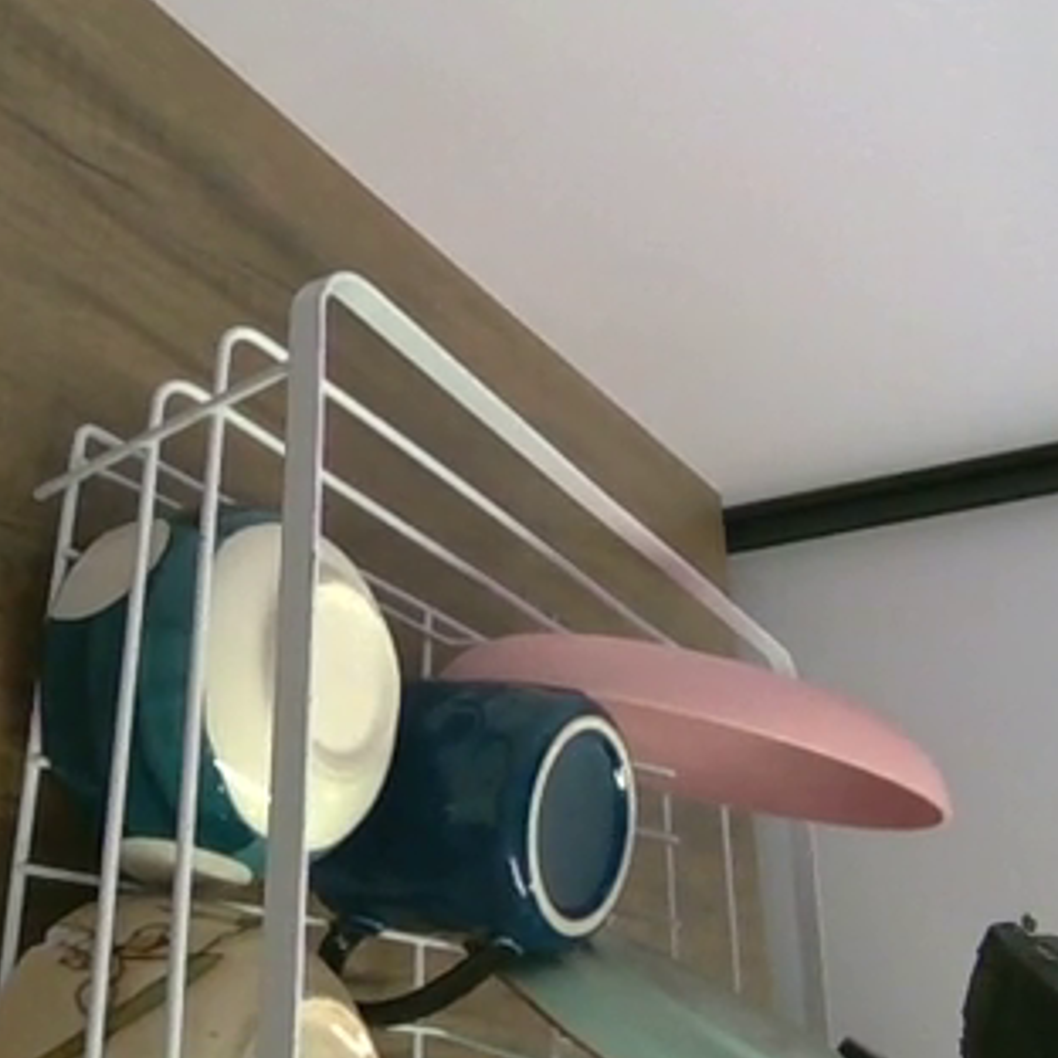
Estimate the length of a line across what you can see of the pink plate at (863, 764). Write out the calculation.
True span ≈ 17.5 cm
Edges: (454, 664), (944, 787)
Apparent span = √((944 - 454)² + (787 - 664)²) = 505 px
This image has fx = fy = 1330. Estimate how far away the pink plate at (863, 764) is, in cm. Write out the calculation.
Distance = focal length × true span / apparent span = 1330 × 17.5 / 505 = 46.1 cm
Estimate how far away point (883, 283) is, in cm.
70.6
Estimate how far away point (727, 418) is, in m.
0.876
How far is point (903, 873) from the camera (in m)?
0.904
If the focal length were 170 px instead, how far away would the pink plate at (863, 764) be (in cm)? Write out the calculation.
Distance = focal length × true span / apparent span = 170 × 17.5 / 505 = 5.9 cm
